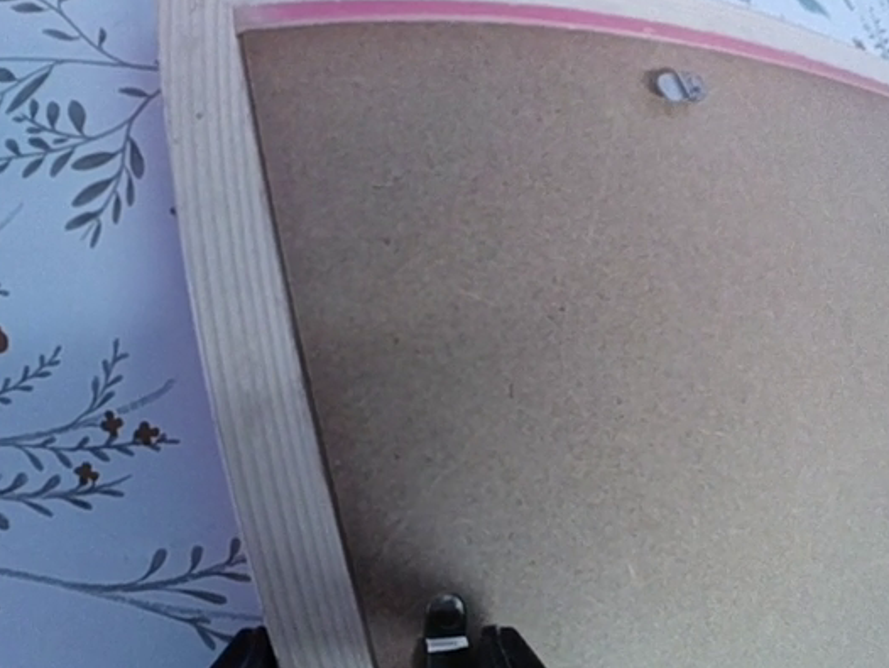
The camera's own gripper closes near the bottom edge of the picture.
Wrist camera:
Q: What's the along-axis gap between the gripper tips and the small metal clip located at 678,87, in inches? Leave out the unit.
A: 3.1
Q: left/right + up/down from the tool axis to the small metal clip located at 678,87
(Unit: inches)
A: right by 3.1 and up by 3.9
